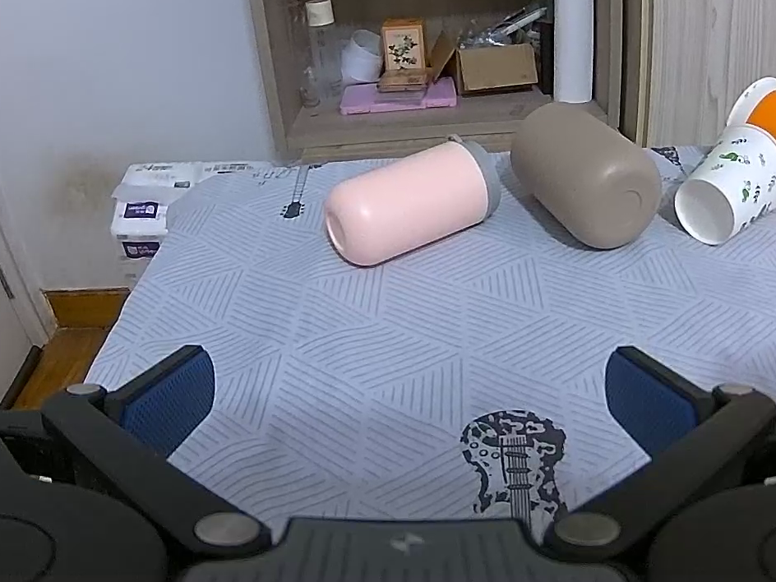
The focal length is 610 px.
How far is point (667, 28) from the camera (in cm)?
70.3
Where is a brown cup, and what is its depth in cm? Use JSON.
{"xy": [584, 177], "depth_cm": 38.2}
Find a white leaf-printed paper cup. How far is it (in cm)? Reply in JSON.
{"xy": [733, 187], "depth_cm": 37.8}
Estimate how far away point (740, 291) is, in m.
0.353
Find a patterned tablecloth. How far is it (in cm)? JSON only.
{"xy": [395, 343], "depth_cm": 34.7}
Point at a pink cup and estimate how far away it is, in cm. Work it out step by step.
Position in the image: (408, 211)
Edges: (395, 160), (428, 245)
Size in pixels = √((428 - 395)² + (245 - 160)²) = 91 px
True size ≈ 6.2 cm
Distance from the camera = focal length · true size / size in pixels = 610 · 6.2 / 91 = 41.6 cm
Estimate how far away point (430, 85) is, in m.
0.951
